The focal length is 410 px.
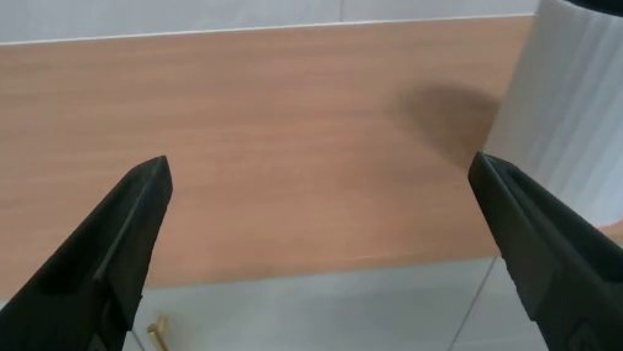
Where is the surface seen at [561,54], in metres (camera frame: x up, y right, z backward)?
(0.101, 0.209, -0.346)

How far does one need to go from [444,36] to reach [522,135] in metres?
0.44

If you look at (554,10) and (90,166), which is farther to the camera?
(90,166)

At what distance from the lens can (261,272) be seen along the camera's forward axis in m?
0.36

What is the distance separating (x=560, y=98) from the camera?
0.36 m

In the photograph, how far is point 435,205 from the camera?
427 mm

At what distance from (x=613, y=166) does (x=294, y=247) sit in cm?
28.9

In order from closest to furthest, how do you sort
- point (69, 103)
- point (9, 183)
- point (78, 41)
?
1. point (9, 183)
2. point (69, 103)
3. point (78, 41)

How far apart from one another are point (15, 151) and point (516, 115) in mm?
580

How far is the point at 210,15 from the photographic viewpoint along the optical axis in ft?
2.51

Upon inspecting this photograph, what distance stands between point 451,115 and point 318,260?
0.31 metres

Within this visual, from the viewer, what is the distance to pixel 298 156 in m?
0.49

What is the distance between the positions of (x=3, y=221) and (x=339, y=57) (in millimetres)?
539

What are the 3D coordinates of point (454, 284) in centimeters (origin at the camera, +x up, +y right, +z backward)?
(-11.7, 15.3, -43.5)

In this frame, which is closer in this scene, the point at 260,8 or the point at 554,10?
the point at 554,10

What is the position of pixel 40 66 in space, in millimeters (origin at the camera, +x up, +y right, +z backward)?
(186, -460, -663)

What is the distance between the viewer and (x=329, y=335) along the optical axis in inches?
18.74

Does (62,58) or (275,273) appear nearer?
(275,273)

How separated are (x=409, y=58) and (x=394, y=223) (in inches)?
15.62

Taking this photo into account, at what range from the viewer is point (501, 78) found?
64.9cm

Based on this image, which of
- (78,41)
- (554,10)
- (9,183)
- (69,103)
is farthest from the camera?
(78,41)

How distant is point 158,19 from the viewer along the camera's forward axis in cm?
75.3

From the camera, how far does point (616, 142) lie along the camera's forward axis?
0.34 metres
